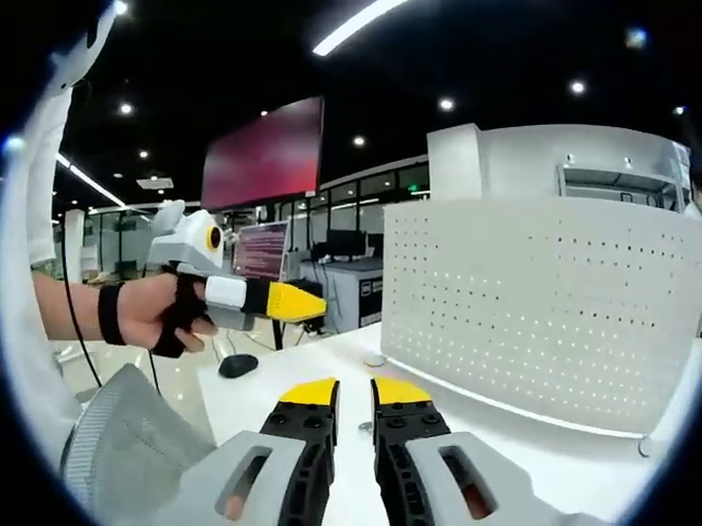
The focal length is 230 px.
Can you tell how far the point at column 366, row 192 is from the camera in cm? Number only.
451.9
what is distance of the point at column 351, row 215 to the camera
Measure in cm. Number only.
486.9
Compute the depth of the point at column 392, row 431 in camera coordinates. Measure in cm. Number only.
6.4
From the camera, how far is the point at column 419, row 269 in cm? Number only.
45.6
depth of the point at column 203, row 246
Measure in cm. Number only.
18.4
Using depth, how far is the point at column 366, row 192 from the point at column 351, row 215 in cm? Number only.
62.2
Camera distance of the point at column 440, row 94 in cm? Number only.
206.9
